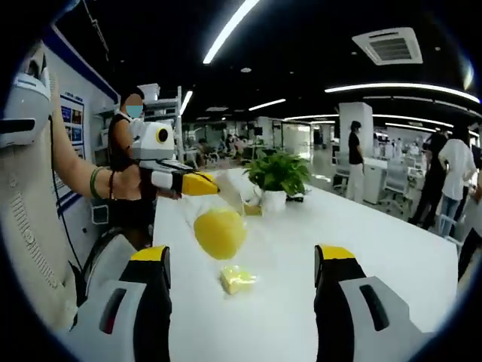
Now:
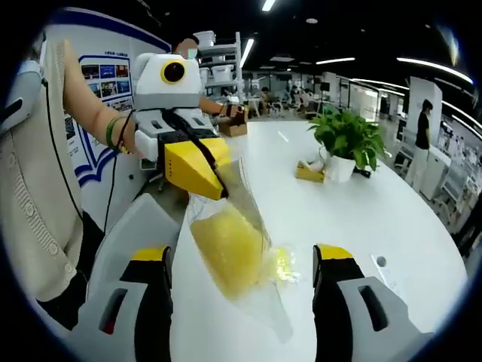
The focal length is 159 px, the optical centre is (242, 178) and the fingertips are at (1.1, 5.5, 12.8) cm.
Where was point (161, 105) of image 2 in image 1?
[156, 157]
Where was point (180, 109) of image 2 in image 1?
[165, 160]
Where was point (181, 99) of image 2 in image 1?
[165, 153]
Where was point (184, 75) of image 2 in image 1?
[168, 137]
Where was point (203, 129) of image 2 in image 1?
[189, 169]
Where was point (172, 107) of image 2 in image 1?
[161, 158]
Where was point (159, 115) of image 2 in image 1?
[156, 163]
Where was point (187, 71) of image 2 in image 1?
[168, 134]
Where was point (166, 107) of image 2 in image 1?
[158, 158]
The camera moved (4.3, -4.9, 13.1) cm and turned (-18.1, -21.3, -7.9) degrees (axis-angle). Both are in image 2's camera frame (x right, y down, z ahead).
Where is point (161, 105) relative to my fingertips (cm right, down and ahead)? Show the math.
Match in image 1: (156, 157)
Lens distortion: significant, but it mostly cancels in the depth
Without the rotation = (156, 157) rotated by (18.1, 21.3, 7.9) degrees = (225, 99)
Parallax in x = 225 − 161 = 64 px
Pixels from centre = 225 − 242 = -17 px
Depth = (focal length × move right − pixels from centre × move ahead) ÷ parallax = (159 × 4.3 − (-17) × 13.1) ÷ 64 = (683.7 − (-222.7)) ÷ 64 = 906.4 ÷ 64 = 14.2 cm
Right of the camera ≈ -8.7 cm
Down from the camera ≈ -7.9 cm
Offset = (right, down, depth) − fingertips = (-8.7, -7.9, 14.2) − (1.1, 5.5, 12.8) = (-9.8, -13.4, 1.4) cm
Between the fingers? no
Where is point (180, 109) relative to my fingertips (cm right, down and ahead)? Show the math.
Match in image 1: (165, 160)
Lens distortion: significant, but it mostly cancels in the depth
Without the rotation = (165, 160) rotated by (18.1, 21.3, 7.9) degrees = (232, 103)
Parallax in x = 232 − 180 = 52 px
Pixels from centre = 232 − 242 = -10 px
Depth = (focal length × move right − pixels from centre × move ahead) ÷ parallax = (159 × 4.3 − (-10) × 13.1) ÷ 52 = (683.7 − (-131)) ÷ 52 = 814.7 ÷ 52 = 15.7 cm
Right of the camera ≈ -6.9 cm
Down from the camera ≈ -7.7 cm
Offset = (right, down, depth) − fingertips = (-6.9, -7.7, 15.7) − (1.1, 5.5, 12.8) = (-8.0, -13.2, 2.9) cm
Between the fingers? no
